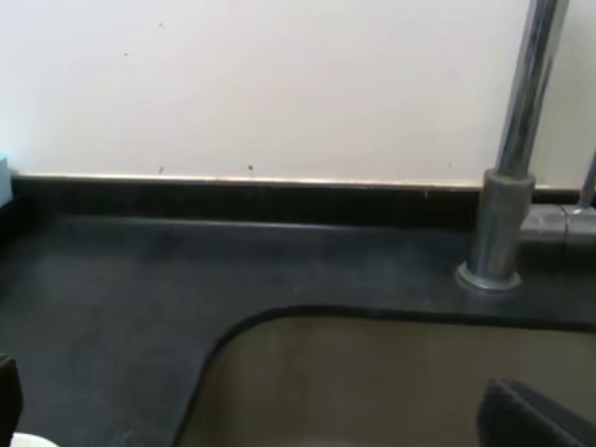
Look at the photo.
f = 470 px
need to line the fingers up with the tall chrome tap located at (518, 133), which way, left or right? Right.
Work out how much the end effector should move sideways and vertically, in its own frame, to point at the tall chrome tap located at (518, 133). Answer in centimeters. 20.0 cm to the right, then 3.4 cm down.
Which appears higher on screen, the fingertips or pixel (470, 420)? The fingertips.
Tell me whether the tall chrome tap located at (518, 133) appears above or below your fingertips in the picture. Above.
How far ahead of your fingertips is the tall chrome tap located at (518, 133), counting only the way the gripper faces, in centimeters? 27.9 cm.
